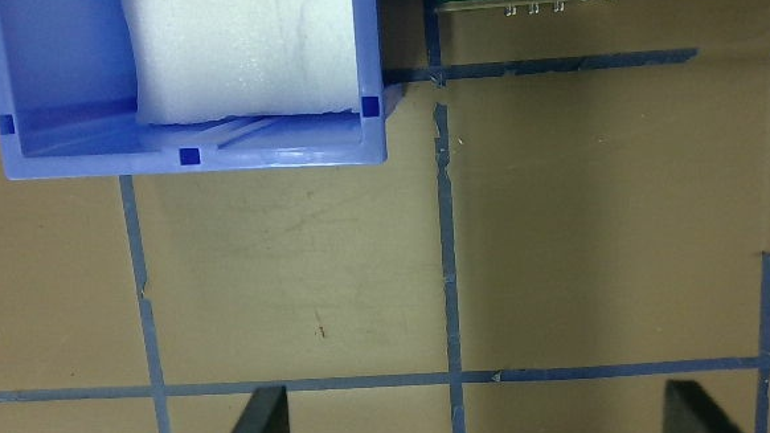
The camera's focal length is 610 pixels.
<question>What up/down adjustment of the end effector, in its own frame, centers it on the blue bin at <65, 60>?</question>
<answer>10.3 centimetres up</answer>
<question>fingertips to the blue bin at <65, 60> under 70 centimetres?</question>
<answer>yes</answer>
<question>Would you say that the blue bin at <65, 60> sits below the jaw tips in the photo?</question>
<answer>no</answer>
